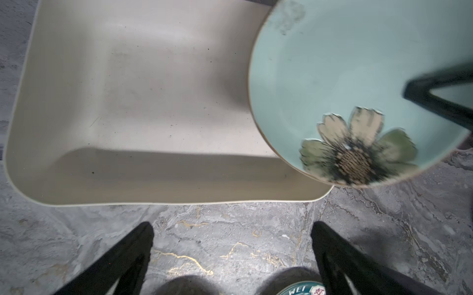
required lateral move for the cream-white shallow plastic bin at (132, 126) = left
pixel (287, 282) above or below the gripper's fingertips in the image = below
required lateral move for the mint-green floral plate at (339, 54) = right
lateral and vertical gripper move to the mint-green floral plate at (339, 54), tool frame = 10.2 cm right and 8.5 cm up
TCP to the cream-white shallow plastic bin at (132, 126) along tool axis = 16.4 cm
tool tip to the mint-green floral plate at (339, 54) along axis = 11.2 cm
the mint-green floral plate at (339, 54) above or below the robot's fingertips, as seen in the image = above
